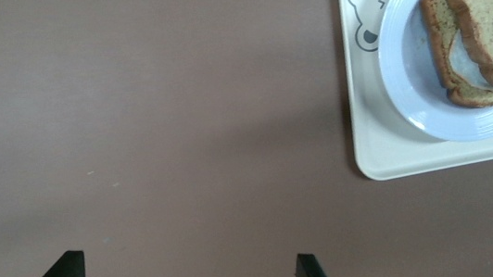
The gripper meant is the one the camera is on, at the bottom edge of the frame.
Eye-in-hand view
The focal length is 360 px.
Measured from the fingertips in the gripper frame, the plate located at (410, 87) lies 23.3 centimeters right, 9.7 centimeters up and 25.0 centimeters forward.
